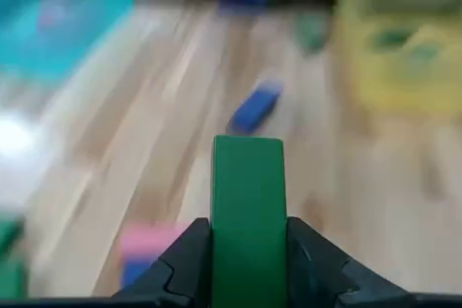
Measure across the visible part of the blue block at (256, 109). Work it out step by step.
Real size ~ 2.8 cm
Edge pixels: (246, 100), (266, 118)
Size in pixels = sqrt((266 - 246)**2 + (118 - 100)**2) = 27 px
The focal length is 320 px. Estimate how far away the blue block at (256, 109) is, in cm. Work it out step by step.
Distance from the camera = focal length * real size / size in pixels = 320 * 2.8 / 27 = 33.2 cm
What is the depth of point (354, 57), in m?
0.365
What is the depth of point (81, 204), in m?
0.269
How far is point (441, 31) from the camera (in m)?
0.456
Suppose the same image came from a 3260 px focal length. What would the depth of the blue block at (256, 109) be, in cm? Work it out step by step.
Distance from the camera = focal length * real size / size in pixels = 3260 * 2.8 / 27 = 338.1 cm
